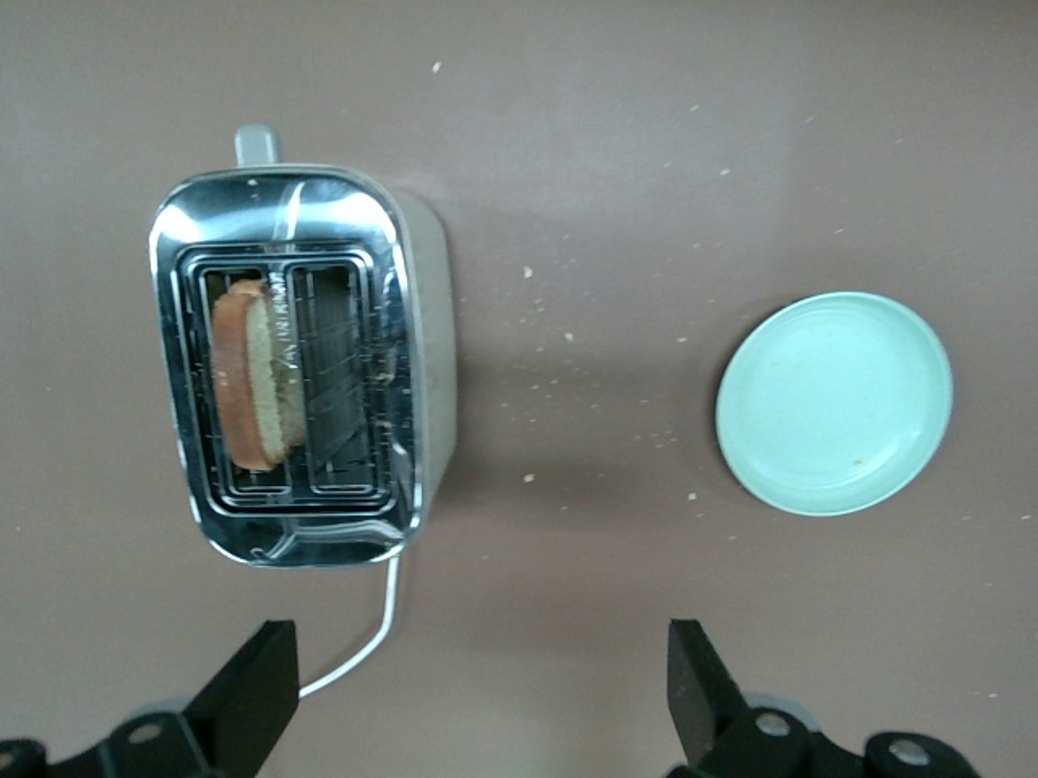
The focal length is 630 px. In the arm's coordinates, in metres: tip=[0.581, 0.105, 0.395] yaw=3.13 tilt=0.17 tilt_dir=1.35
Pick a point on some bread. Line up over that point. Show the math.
Bread: at (257, 388)
Going straight down, the gripper lands at: (528, 351)
Error right in the picture ~ -0.137 m
Error up in the picture ~ 0.024 m (as if seen from straight overhead; perspective puts the point's pixel below the landing spot)
Picture right, in the arm's axes = (cos(yaw), sin(yaw)) = (cos(3.13), sin(3.13)) = (-1.000, 0.012)
Picture up, in the arm's axes = (-sin(yaw), cos(yaw)) = (-0.012, -1.000)
Move = error right * picture right + error up * picture up = -0.137 * (-1.000, 0.012) + 0.024 * (-0.012, -1.000) = (0.137, -0.026) m
Goal = tip + move = (0.581, 0.105) + (0.137, -0.026) = (0.718, 0.079) m
Length of the move = sqrt(0.137**2 + (-0.026)**2) = 0.139 m
Lined up to begin with (within 0.02 m)? 0.139 >= 0.02, so no
